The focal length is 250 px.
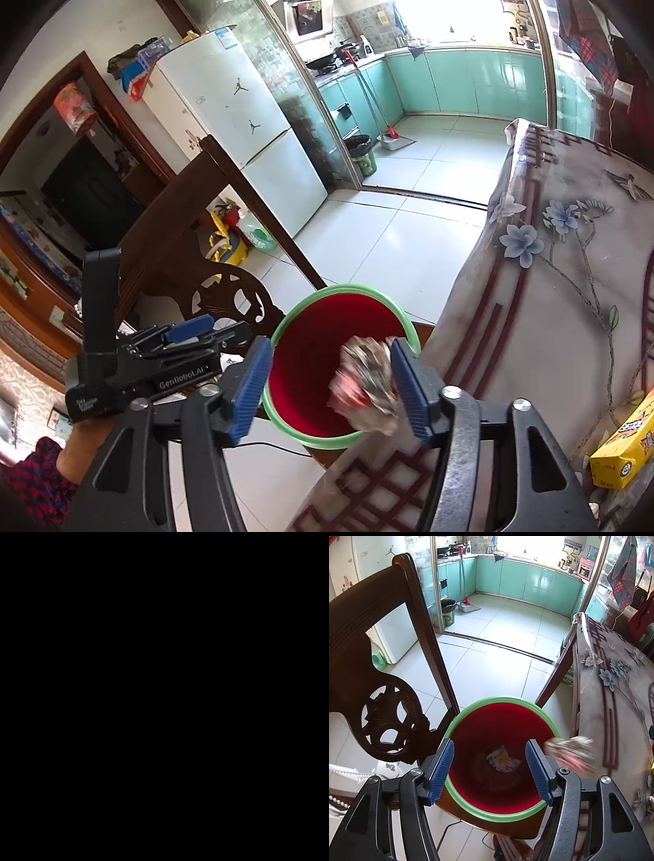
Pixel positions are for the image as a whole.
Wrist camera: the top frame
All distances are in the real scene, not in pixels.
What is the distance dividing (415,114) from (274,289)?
2.286 meters

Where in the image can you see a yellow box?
(621,450)

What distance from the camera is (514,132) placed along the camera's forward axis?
35.5 cm

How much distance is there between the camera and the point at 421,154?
5.508 feet

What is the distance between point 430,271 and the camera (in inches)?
43.49

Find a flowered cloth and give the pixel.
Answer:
(572, 287)

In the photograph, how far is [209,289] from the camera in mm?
416

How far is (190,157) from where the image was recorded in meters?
1.370

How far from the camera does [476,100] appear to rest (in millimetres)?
1603

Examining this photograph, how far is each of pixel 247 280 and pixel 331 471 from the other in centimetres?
36.4

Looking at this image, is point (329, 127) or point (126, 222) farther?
point (126, 222)

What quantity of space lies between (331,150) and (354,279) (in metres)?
0.923

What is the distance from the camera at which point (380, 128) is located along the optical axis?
1.894 metres

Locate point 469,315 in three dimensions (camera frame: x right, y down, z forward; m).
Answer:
(0.138, 0.038, 0.217)

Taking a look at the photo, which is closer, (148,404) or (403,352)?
(148,404)

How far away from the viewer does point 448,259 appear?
109.7cm

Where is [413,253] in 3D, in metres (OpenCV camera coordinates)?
(0.429, -0.112, 1.202)

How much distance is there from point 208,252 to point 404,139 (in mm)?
1841

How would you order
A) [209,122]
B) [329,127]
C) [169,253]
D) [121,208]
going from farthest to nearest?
[121,208], [329,127], [209,122], [169,253]
